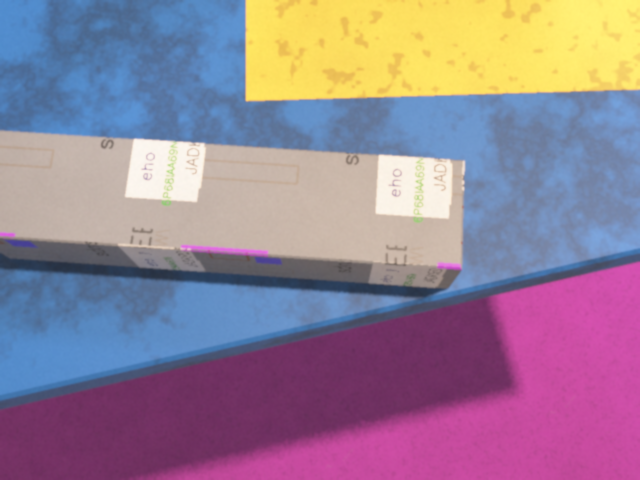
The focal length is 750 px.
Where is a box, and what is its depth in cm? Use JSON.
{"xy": [231, 209], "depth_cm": 30.9}
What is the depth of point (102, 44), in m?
0.373
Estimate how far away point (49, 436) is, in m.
1.007
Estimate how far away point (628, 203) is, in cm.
34.8
